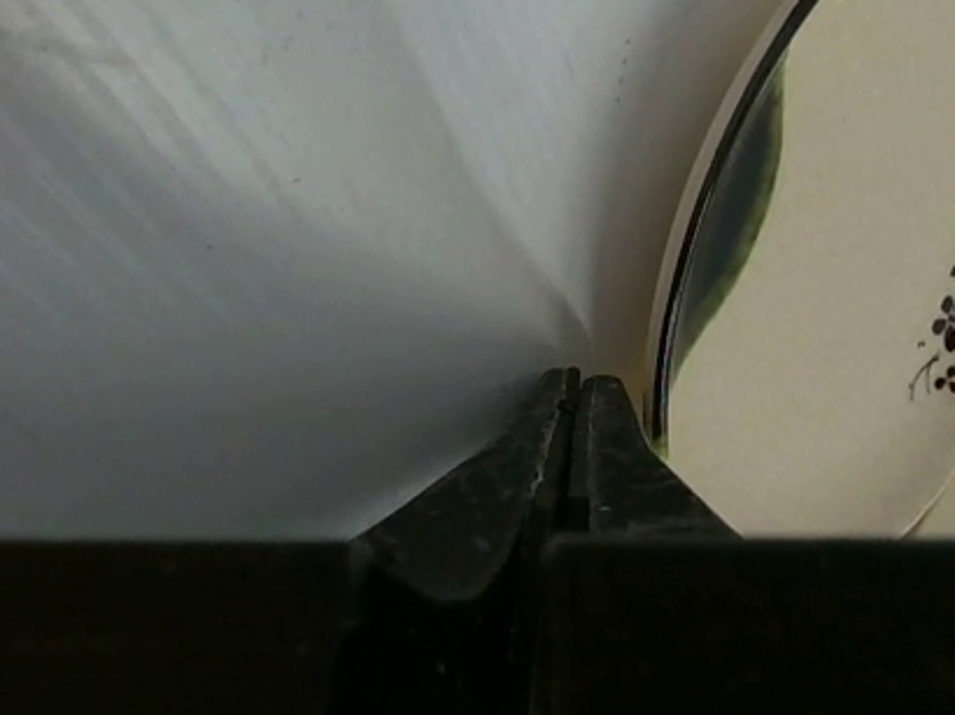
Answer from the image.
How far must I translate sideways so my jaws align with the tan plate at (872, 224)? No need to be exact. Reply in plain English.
About 0.06m right.

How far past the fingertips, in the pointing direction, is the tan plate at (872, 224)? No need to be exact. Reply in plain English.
Around 0.05m forward.

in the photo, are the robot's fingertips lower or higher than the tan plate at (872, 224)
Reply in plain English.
The robot's fingertips are lower in the photo.

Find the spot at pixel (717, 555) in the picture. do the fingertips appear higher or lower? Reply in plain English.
The fingertips are higher in the picture.

